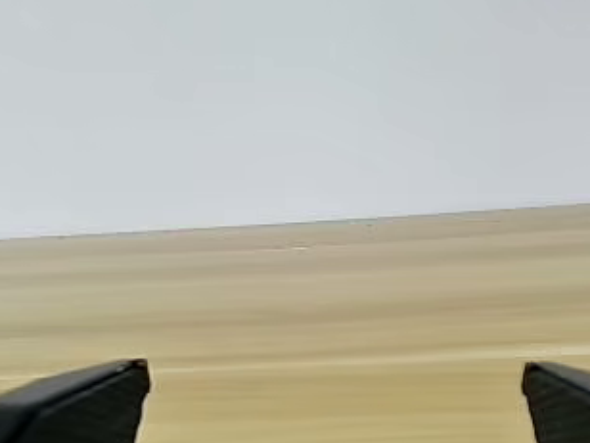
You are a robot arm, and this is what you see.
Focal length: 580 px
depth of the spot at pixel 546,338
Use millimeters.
306 mm
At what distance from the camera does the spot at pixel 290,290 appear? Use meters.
0.413 m
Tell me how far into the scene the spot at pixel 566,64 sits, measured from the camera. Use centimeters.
50.7 cm
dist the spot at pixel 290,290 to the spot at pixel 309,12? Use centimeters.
24.2 cm
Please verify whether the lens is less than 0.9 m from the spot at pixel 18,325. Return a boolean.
True
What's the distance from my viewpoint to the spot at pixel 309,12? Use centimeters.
51.2 cm
